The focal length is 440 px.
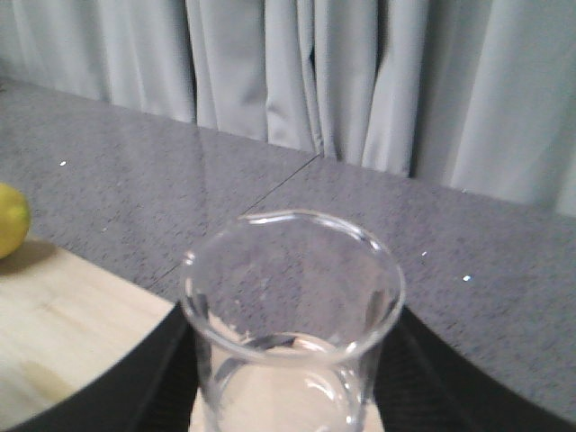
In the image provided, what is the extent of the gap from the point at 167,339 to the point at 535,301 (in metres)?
0.338

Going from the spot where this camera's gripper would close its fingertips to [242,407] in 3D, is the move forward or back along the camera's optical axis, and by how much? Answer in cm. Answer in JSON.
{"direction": "back", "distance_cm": 2.6}

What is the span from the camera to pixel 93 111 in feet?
2.322

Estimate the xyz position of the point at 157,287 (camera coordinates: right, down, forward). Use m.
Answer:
(-0.105, 0.063, 0.344)

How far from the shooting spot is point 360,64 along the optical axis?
20.33 inches

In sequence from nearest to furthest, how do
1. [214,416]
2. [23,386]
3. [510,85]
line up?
[214,416] → [23,386] → [510,85]

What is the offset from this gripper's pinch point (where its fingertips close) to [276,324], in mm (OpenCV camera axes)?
(-5, 1, 6)

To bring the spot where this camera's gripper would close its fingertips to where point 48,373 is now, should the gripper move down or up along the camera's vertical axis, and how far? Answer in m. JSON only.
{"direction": "down", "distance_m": 0.063}

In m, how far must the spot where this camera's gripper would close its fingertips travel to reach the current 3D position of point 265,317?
0.008

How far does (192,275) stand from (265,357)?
3.0 centimetres

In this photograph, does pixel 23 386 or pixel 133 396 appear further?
pixel 23 386

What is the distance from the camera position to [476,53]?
17.84 inches

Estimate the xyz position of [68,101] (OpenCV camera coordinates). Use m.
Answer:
(-0.375, -0.177, 0.749)

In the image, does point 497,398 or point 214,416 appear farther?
point 214,416

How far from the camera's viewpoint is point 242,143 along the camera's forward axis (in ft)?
2.005

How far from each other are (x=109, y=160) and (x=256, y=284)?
1.618ft

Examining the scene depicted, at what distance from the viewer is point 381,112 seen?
52.4 centimetres

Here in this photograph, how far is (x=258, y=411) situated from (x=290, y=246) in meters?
0.041

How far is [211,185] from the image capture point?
0.500 metres

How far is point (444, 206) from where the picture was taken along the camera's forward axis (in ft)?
1.553

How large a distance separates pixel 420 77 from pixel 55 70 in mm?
629

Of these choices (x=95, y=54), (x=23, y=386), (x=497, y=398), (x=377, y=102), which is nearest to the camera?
(x=497, y=398)

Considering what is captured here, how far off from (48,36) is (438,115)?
64.2 cm

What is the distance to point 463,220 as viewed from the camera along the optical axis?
1.477ft

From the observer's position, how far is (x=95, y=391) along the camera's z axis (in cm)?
7.4

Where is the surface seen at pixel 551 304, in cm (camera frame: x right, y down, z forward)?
(20.1, 7.6, 34.4)

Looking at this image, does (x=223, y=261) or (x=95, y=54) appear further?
(x=95, y=54)
